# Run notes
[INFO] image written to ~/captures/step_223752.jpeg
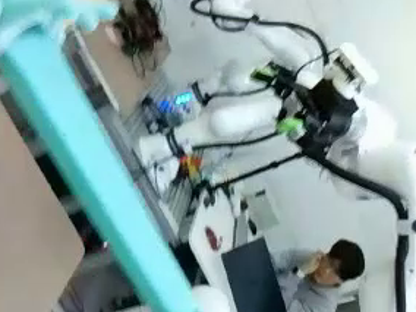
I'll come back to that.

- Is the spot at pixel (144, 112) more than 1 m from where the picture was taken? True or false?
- True.
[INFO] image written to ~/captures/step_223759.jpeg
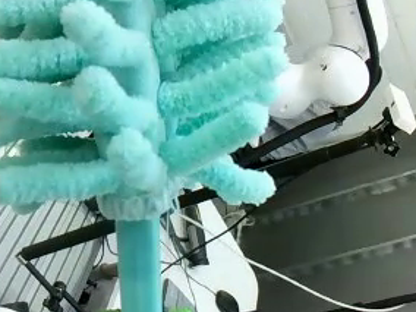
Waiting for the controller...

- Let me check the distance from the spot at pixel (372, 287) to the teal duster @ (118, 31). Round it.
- Looks like 3.2 m.
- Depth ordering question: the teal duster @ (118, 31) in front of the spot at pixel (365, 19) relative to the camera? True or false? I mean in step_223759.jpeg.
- True.
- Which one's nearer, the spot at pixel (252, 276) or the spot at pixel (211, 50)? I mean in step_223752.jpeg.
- The spot at pixel (252, 276) is nearer the lens.
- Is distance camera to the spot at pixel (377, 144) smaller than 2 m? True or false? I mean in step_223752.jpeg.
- True.
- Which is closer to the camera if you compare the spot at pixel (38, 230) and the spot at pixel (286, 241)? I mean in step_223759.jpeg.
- The spot at pixel (38, 230), it seems.
